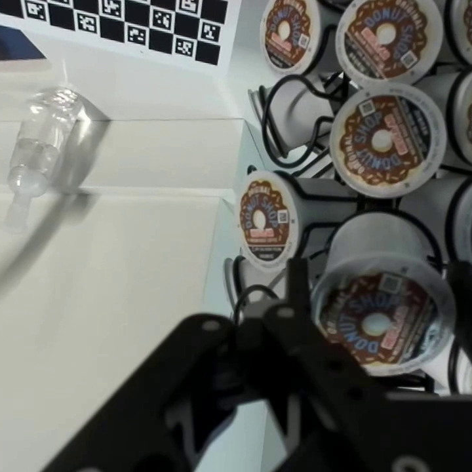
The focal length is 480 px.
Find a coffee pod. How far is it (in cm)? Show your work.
Location: (389, 35)
Edge pixels: (335, 43), (441, 43)
Apparent size = 441 - 335 = 106 px
True size ~ 4.9 cm
Depth = focal length * true size / apparent size = 480 * 4.9 / 106 = 22.2 cm
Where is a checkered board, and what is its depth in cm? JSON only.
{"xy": [173, 31], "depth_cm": 40.4}
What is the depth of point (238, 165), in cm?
59.9
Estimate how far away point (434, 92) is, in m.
0.23
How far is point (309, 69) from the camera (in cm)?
26.1
